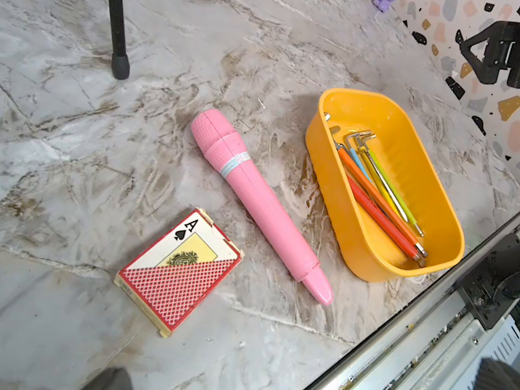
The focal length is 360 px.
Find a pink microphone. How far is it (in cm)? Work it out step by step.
Location: (220, 141)
Endpoints: (201, 113), (327, 304)
Span in the image = sqrt((327 - 201)^2 + (304 - 113)^2) = 229 px
Real span: about 22.6 cm
Distance from the camera = focal length * real span / span in the image = 360 * 22.6 / 229 = 35.5 cm
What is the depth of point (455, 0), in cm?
80.6
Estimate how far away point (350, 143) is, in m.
0.532
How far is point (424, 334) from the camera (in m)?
0.435
